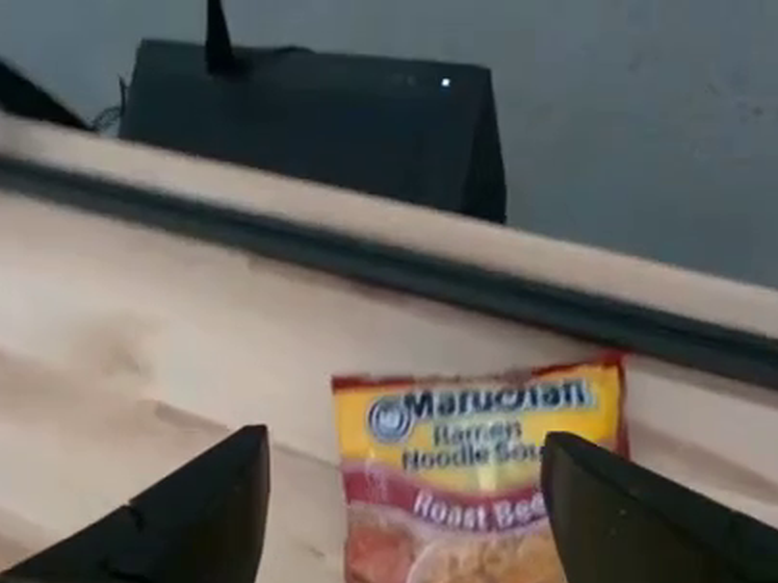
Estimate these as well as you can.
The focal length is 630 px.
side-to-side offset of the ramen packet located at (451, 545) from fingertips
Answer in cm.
It comes to 3.2 centimetres to the right.
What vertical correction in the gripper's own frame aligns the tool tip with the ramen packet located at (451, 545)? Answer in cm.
It's 11.7 centimetres down.
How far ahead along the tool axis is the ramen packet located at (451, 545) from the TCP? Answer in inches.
4.9 inches along the approach axis.
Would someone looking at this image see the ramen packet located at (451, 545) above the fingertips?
No.
